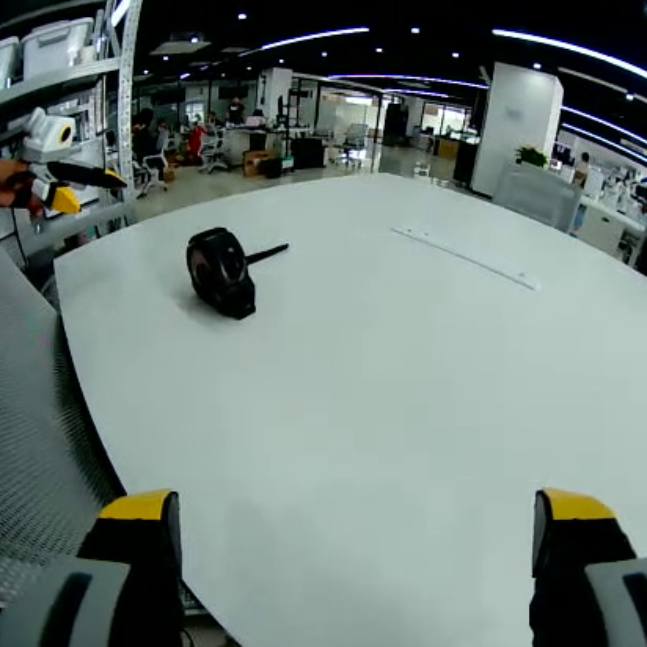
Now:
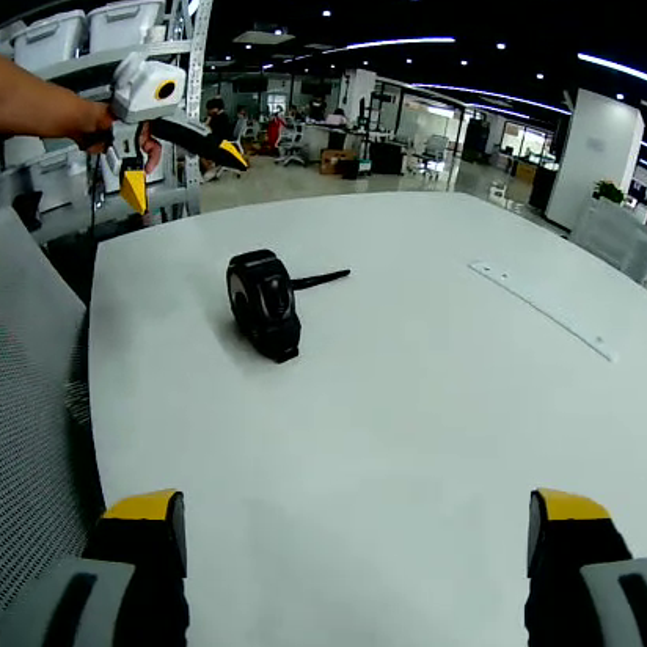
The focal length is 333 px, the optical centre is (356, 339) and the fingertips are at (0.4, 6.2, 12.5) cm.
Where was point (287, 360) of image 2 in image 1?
[247, 316]
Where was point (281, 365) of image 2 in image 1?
[242, 320]
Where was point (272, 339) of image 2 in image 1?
[233, 299]
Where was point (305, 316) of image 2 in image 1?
[257, 279]
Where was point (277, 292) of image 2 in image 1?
[233, 257]
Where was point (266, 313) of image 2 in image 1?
[225, 276]
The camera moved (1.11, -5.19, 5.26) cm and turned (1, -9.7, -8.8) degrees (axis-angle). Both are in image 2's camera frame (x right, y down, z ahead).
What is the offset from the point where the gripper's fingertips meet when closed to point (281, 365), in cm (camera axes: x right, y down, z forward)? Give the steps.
Same point in image 1: (242, 320)
Lens distortion: small
Without the rotation = (242, 320) rotated by (-1, 9.7, 8.8) degrees = (306, 314)
Shift in y = 314 - 365 = -51 px
Pixels from centre = 314 - 339 = -25 px
Depth = (focal length * move down - pixels from centre * move ahead) / shift = (333 * (-5.19) - (-25) * 5.26) / (-51) = (-1728.27 - (-131.5)) / (-51) = -1596.77 / (-51) = 31.3 cm
Right of the camera = (x - centre x) * depth / focal length = (281 - 356) * 31.3 / 333 = -7.0 cm
Down from the camera = (y - centre y) * depth / focal length = (365 - 339) * 31.3 / 333 = 2.4 cm
From the fingertips = (right, down, depth) - fingertips = (-7.0, 2.4, 31.3) - (0.4, 6.2, 12.5) = (-7.4, -3.8, 18.8) cm
Would the fingertips close on that exact spot? no
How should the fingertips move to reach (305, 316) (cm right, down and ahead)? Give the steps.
Same point in image 1: (257, 279)
Lens distortion: too large to triangulate
Depth by eye: about 37.0 cm
Right of the camera = (x - centre x) * depth / focal length = (305 - 356) * 37.0 / 333 = -5.7 cm
Down from the camera = (y - centre y) * depth / focal length = (316 - 339) * 37.0 / 333 = -2.6 cm
From the fingertips = (right, down, depth) - fingertips = (-5.7, -2.6, 37.0) - (0.4, 6.2, 12.5) = (-6.1, -8.8, 24.5) cm
Would the fingertips close on that exact spot? no
